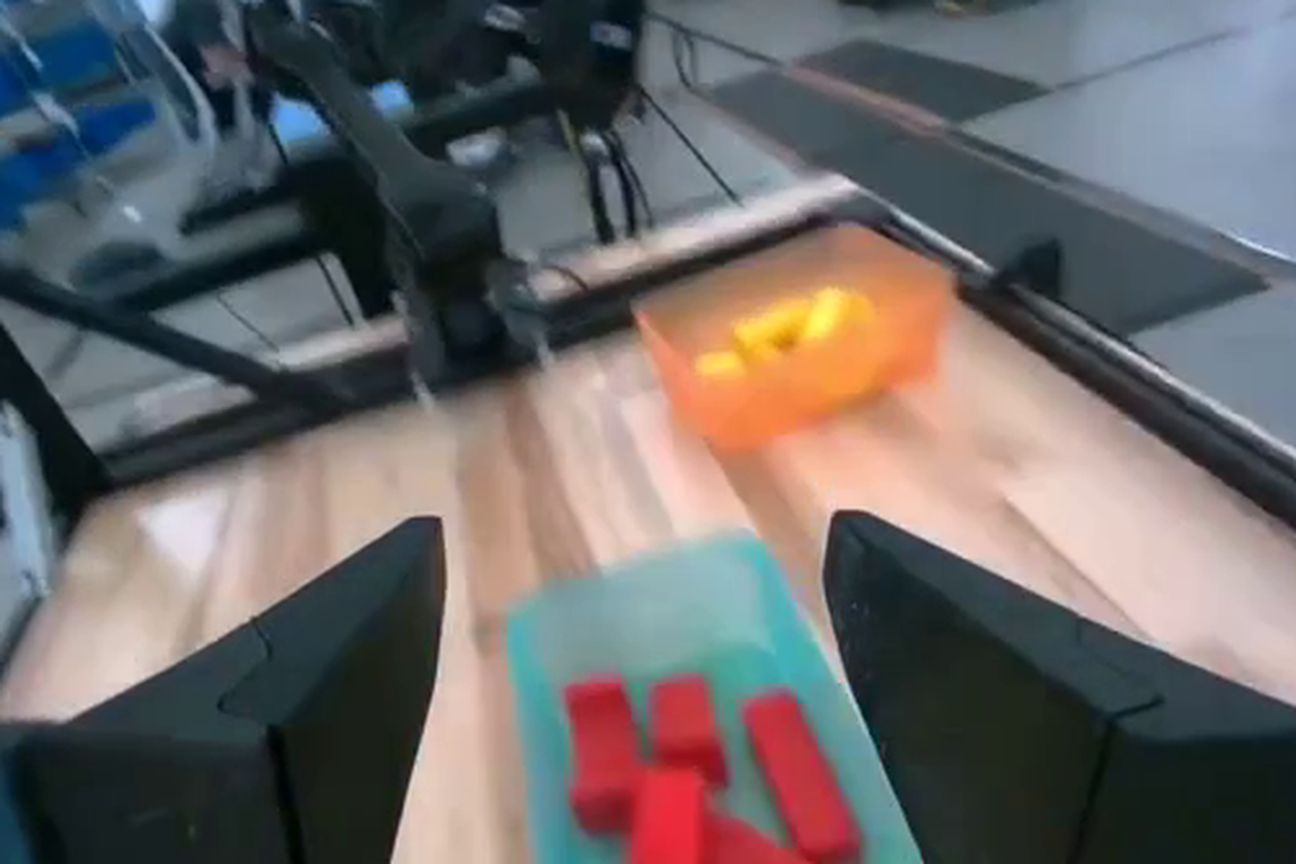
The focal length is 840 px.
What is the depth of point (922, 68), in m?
3.90
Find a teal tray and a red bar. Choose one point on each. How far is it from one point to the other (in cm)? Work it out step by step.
Teal tray: at (694, 611), depth: about 42.0 cm
Red bar: at (684, 704), depth: about 38.8 cm
Difference across the image: about 3.7 cm
Depth difference = 42.0 - 38.8 = 3.2 cm
Total distance = sqrt(difference across the image^2 + depth difference^2) = sqrt(3.7^2 + 3.2^2) = 4.9 cm
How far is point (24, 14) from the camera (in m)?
3.48
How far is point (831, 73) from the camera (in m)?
4.10
